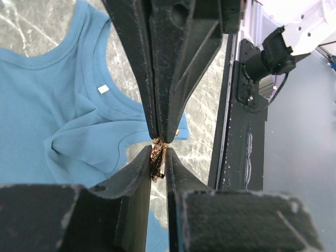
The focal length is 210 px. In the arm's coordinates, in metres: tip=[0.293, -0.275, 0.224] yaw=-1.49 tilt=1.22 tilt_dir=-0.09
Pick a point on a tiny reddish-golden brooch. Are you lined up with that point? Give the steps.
Tiny reddish-golden brooch: pixel (157, 160)
Spot straight below the gripper: (108, 172)
Offset right in the picture ≈ -0.008 m (measured in the arm's xy plane; from this camera angle, the point appears right of the landing spot)
Offset up in the picture ≈ -0.008 m (measured in the arm's xy plane; from this camera angle, the point appears above the landing spot)
Picture right, in the arm's axes = (cos(yaw), sin(yaw)) = (cos(-1.49), sin(-1.49)) = (0.081, -0.997)
Picture up, in the arm's axes = (-sin(yaw), cos(yaw)) = (0.997, 0.081)
Move = offset right × picture right + offset up × picture up = -0.008 × (0.081, -0.997) + (-0.008) × (0.997, 0.081) = (-0.009, 0.007) m
Target = tip + move = (0.293, -0.275) + (-0.009, 0.007) = (0.284, -0.268) m
Length of the move = √((-0.009)² + 0.007²) = 0.011 m
Lined up (within 0.02 m)? 0.011 < 0.02, so yes
